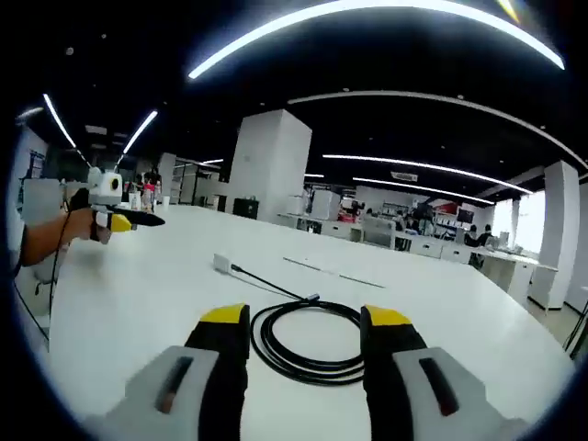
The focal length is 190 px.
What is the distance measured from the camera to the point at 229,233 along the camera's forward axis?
2.625 ft

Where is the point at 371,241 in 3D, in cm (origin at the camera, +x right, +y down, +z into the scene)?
(77.3, 19.5, 214.2)

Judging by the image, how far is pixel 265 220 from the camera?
3.17 meters

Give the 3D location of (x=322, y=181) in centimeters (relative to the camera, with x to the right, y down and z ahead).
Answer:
(49.2, -120.3, 535.6)

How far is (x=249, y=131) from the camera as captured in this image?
3.39 m

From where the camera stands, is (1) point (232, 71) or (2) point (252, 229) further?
(1) point (232, 71)

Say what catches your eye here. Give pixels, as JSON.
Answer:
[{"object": "coiled Type-C cable", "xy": [308, 342]}, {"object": "bench", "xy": [139, 303]}]

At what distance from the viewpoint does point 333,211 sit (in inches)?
109.27

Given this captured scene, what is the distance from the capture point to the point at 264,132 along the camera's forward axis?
3.21m

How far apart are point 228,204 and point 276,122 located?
1.81 metres

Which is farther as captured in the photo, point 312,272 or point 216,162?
point 216,162

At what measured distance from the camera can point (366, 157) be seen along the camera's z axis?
4.59m

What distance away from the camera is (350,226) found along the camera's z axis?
2537 millimetres

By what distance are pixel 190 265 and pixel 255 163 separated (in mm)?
3191

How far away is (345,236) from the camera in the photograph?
2517 millimetres

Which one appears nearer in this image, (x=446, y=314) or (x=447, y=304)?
(x=446, y=314)

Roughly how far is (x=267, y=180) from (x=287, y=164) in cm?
53.6

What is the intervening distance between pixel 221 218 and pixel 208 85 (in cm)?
288.6
